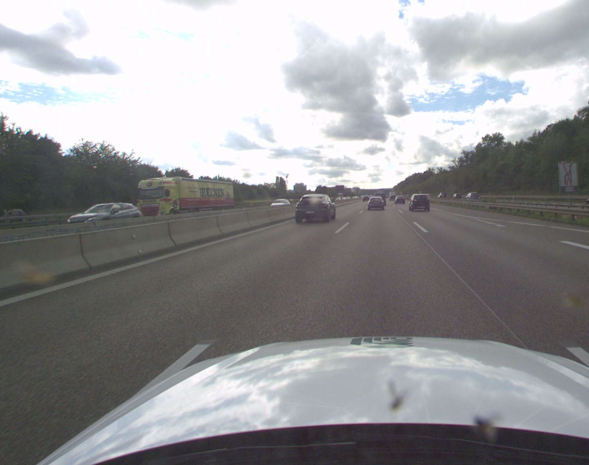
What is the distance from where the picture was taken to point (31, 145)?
2541 inches

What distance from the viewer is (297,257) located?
9730mm

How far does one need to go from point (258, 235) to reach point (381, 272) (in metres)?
9.16

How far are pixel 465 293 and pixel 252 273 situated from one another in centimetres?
430

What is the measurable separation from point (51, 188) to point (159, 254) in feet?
204

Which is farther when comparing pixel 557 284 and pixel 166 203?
pixel 166 203

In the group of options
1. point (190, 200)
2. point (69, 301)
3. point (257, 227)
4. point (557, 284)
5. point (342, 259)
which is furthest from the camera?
point (190, 200)

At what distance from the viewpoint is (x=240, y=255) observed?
10.4 metres

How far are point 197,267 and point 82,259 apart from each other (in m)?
2.49

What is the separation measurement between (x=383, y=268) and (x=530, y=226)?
11.7 metres

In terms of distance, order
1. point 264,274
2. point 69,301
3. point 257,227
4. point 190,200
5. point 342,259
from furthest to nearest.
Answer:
point 190,200 > point 257,227 > point 342,259 > point 264,274 > point 69,301

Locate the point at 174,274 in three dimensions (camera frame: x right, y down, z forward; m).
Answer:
(-2.25, 0.77, 8.39)

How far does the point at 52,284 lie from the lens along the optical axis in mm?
8107

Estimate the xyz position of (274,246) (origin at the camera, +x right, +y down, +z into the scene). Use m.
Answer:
(-0.51, 0.38, 12.27)

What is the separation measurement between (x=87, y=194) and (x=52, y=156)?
735 centimetres

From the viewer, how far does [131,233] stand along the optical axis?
1135cm

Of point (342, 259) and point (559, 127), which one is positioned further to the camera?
point (559, 127)

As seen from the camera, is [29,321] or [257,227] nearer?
[29,321]

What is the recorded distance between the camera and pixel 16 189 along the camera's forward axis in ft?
205

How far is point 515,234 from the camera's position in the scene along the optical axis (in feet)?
41.6

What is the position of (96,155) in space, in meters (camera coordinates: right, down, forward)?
(-33.37, -13.70, 74.66)

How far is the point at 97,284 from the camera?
787cm

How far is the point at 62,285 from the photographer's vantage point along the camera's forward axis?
7944mm
